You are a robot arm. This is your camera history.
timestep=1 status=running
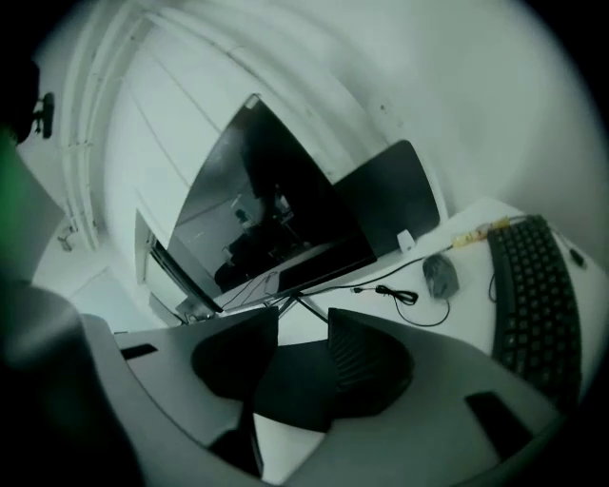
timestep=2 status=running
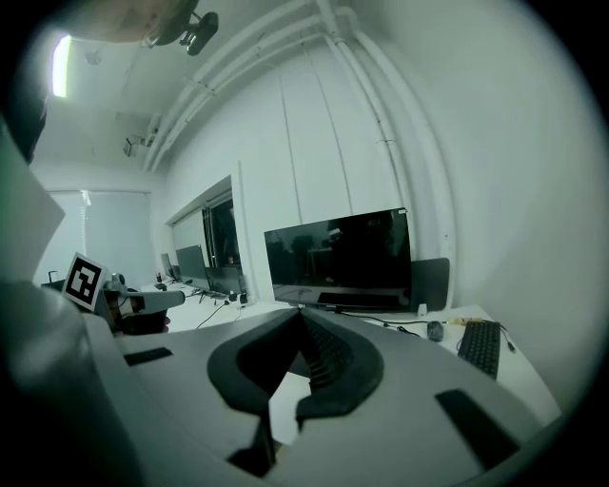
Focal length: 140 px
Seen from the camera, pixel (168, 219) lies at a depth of 198 centimetres.
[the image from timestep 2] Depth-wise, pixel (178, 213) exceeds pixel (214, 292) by 56 centimetres.
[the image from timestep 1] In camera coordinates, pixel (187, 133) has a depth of 43 centimetres.
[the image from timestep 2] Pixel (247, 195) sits 105 centimetres from the camera.
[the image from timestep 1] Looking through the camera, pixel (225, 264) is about 38 centimetres away.
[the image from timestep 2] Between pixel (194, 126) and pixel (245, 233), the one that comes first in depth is pixel (245, 233).
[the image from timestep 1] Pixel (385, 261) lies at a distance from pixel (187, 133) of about 89 centimetres.
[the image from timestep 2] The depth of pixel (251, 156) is 101 centimetres.
